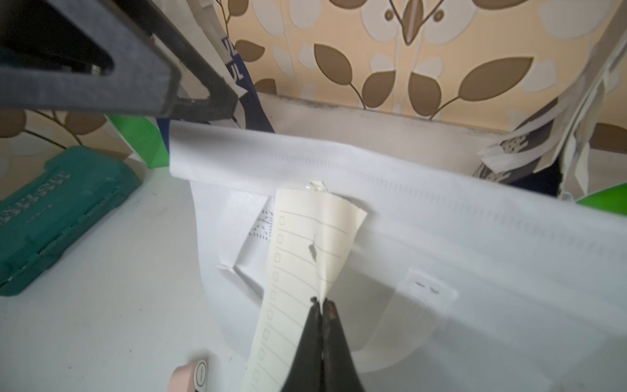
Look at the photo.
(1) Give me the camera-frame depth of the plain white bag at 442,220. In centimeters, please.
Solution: 9.1 cm.
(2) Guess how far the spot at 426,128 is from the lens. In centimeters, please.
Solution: 47.6 cm.
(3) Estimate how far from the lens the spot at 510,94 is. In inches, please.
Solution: 16.4 in.
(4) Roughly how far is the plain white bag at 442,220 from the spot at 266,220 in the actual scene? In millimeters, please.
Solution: 99 mm.
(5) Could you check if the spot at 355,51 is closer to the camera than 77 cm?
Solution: Yes.
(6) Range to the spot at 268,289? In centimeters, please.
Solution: 13.1 cm.
